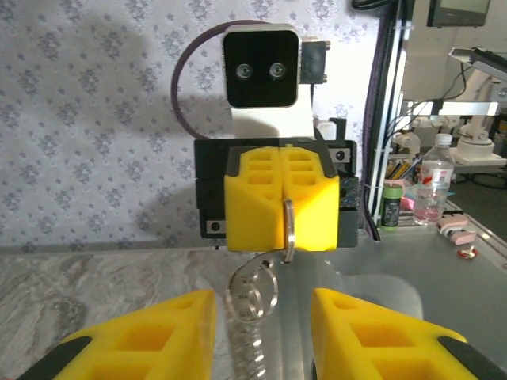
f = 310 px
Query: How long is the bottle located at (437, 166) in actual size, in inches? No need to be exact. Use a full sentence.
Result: In the real world, the longest dimension of the bottle located at (437, 166) is about 9 in.
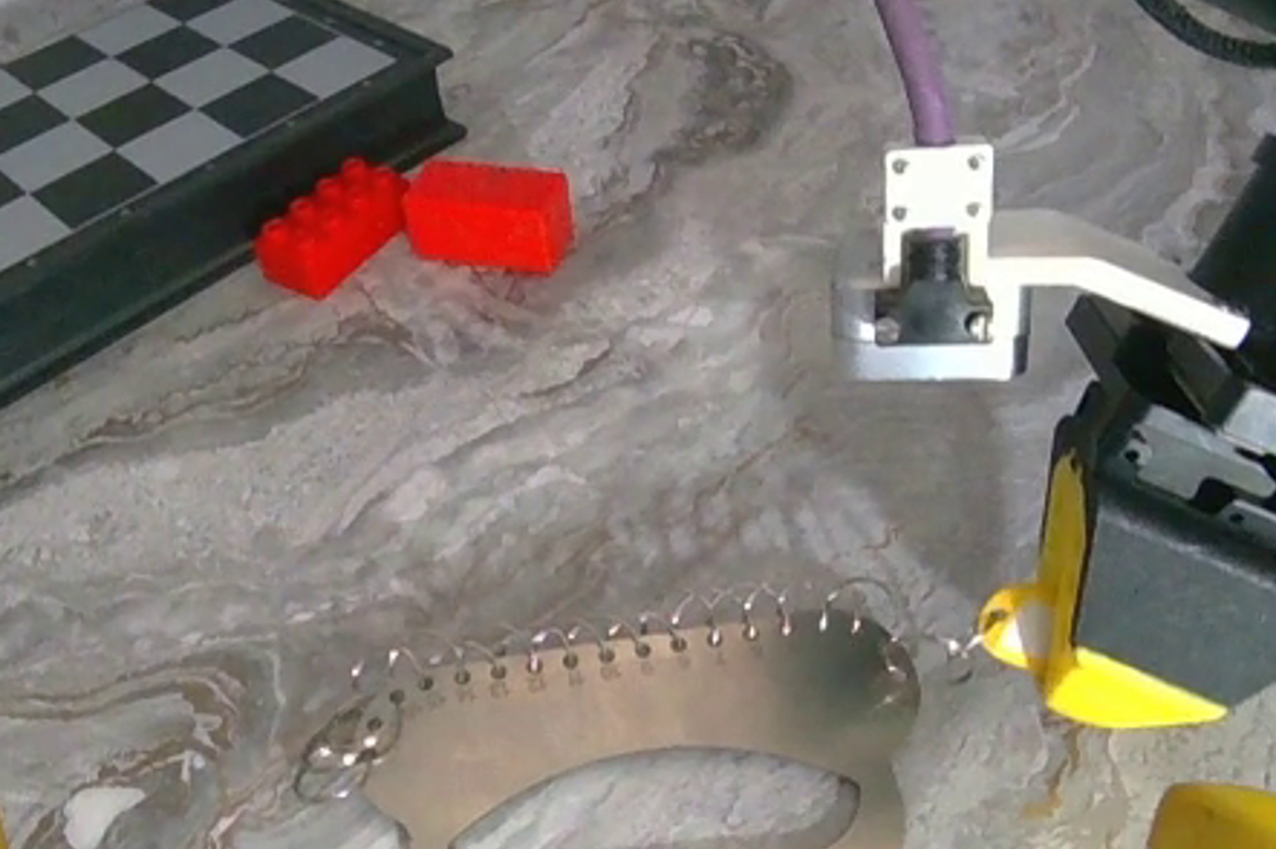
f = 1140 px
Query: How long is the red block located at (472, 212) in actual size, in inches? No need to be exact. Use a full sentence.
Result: In the real world, the longest dimension of the red block located at (472, 212) is about 3 in.
